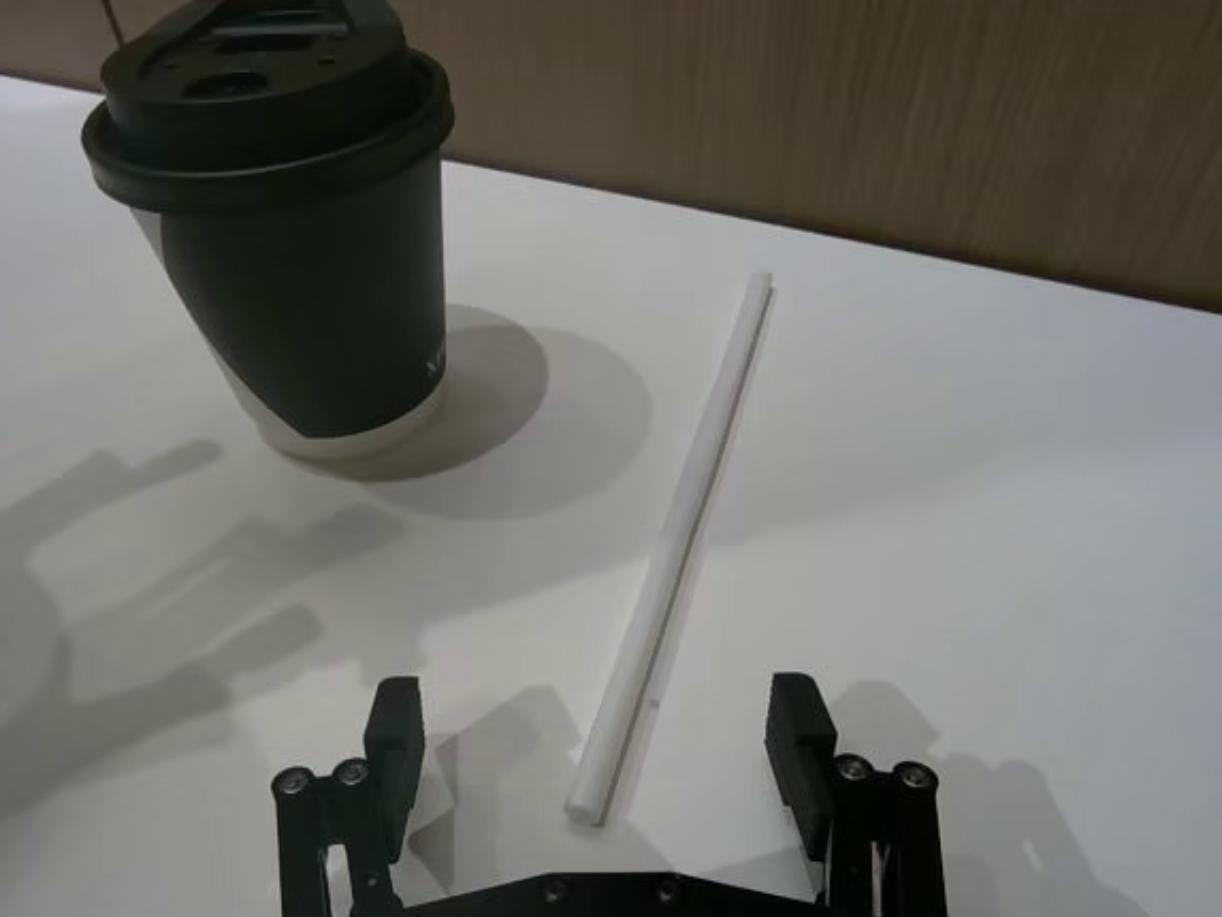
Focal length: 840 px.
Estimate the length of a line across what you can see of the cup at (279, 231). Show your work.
True size ≈ 8.1 cm
Edge pixels: (181, 296), (454, 117)
Size in the image = √((454 - 181)² + (296 - 117)²) = 326 px
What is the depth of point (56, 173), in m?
0.42
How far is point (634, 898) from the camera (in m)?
0.12
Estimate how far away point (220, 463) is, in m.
0.26
